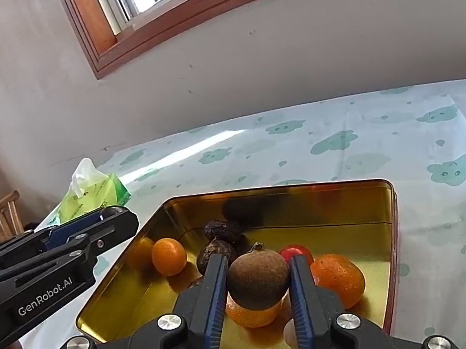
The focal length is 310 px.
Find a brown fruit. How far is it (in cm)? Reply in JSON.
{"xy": [258, 279], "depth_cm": 10.8}
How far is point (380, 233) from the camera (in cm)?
24.0
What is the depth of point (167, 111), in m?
0.839
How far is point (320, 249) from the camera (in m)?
0.256
